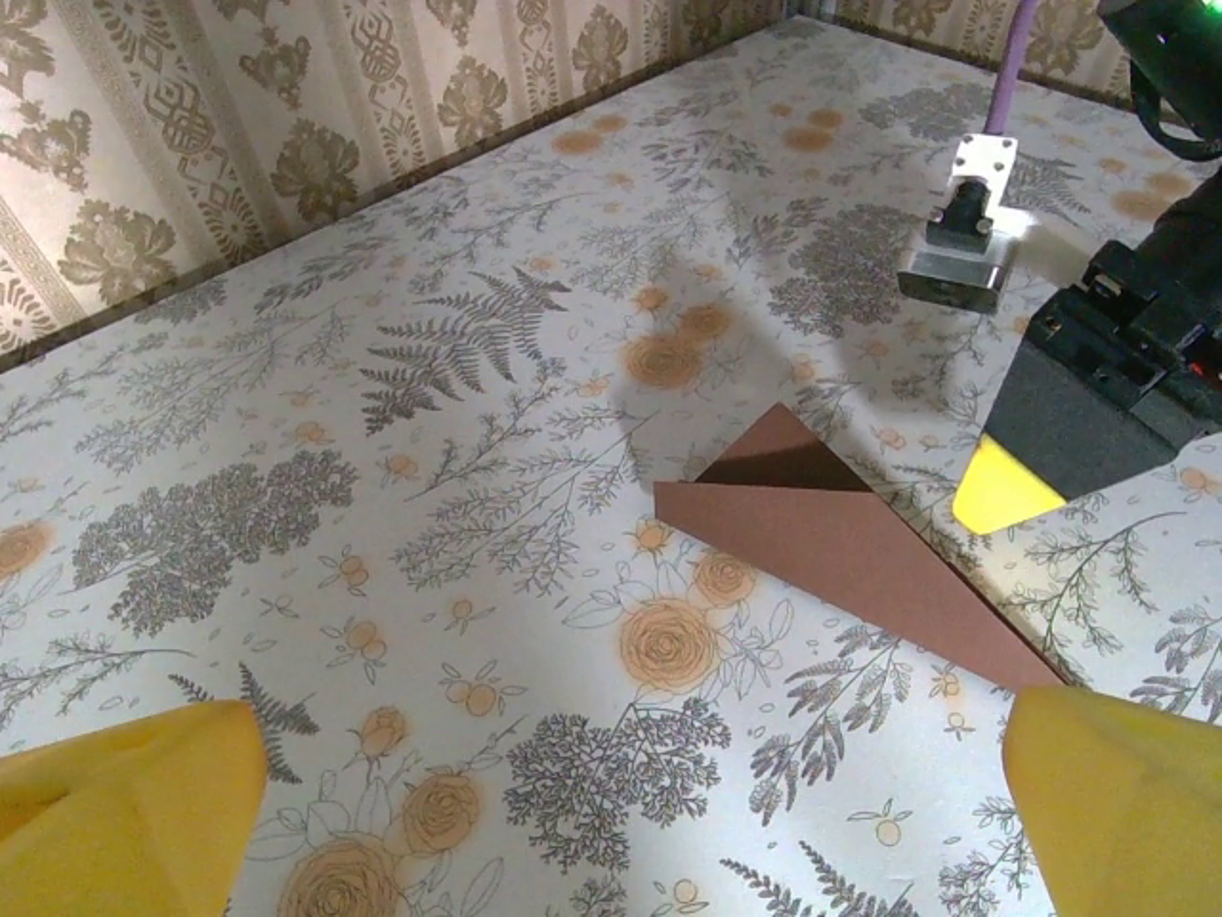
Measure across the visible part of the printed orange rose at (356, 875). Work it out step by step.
Actual size ≈ 3.5 cm
Endpoints: (291, 875), (392, 875)
Size in pixels = 392 - 291 = 101 px
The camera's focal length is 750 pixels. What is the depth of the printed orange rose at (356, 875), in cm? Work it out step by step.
Depth = focal length * actual size / size in pixels = 750 * 3.5 / 101 = 26.0 cm
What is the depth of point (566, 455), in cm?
37.6
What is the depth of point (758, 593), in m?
0.321
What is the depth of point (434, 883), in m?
0.251
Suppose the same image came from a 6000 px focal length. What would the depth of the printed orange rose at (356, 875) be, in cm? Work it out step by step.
Depth = focal length * actual size / size in pixels = 6000 * 3.5 / 101 = 207.9 cm
